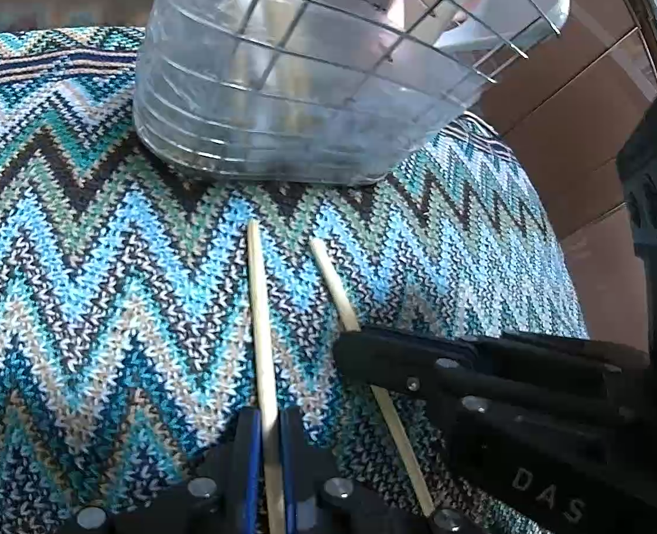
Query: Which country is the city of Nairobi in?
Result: Kenya
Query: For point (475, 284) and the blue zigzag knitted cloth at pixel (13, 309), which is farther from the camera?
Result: Point (475, 284).
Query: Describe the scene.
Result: Two thin, pale wooden sticks lie on a knitted-look fabric with blue, teal, dark and beige zigzags, with black gripper parts around them. Behind them is a wire basket with a clear plastic-like lining, and brownish floor tiles show at the upper right.
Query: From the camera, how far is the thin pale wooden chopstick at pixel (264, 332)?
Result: 12.7 centimeters.
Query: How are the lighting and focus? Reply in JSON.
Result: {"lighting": "adequate, with a brighter area on the fabric at right", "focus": "fabric fairly clear, basket contents blurry"}
